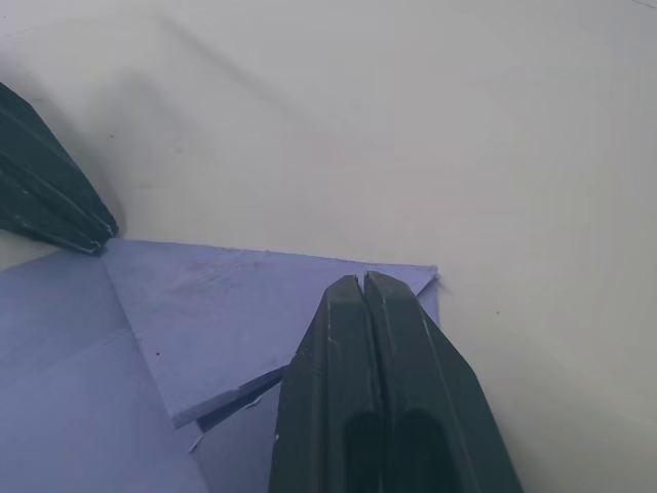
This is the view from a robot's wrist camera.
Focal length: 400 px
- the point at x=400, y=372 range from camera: 0.06 meters
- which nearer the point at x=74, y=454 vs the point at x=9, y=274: The point at x=74, y=454
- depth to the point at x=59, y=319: 0.10 meters
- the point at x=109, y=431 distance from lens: 0.09 meters
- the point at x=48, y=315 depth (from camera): 0.11 meters
